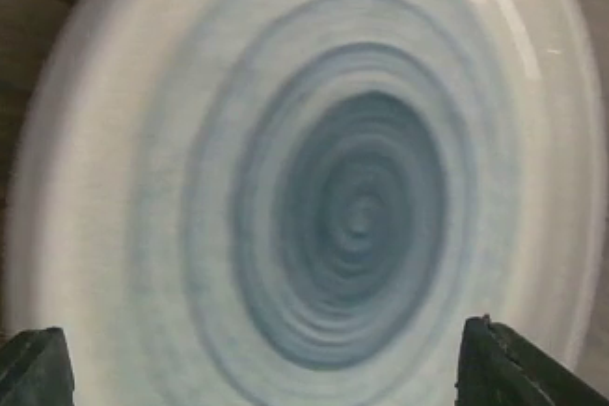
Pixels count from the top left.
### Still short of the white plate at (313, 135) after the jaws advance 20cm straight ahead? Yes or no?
no

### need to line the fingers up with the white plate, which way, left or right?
right

